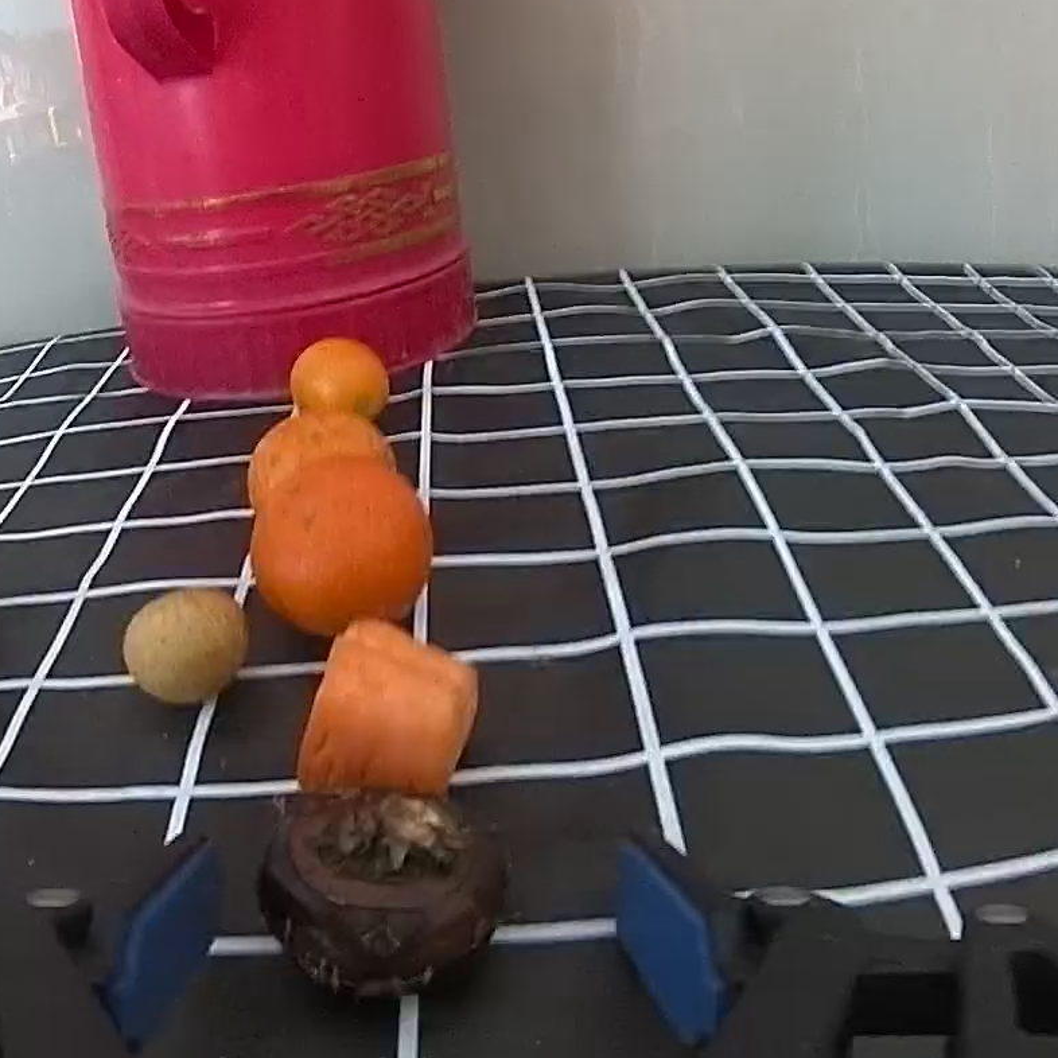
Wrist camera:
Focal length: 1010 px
Operator: Moving your eyes upward from the bottom of the picture, which do you hit first: the pale round fruit seen at 186,648 or the tall red thermos seen at 284,42?
Robot: The pale round fruit.
Operator: Pulled directly away from the camera, would the kumquat seen at 338,378 lead the way ahead of the pale round fruit seen at 186,648?
Robot: Yes.
Operator: For a time-of-flight sensor at the lens, would the pale round fruit seen at 186,648 or the kumquat seen at 338,378 return its echo earlier? Answer the kumquat seen at 338,378 or the pale round fruit seen at 186,648.
Robot: The pale round fruit.
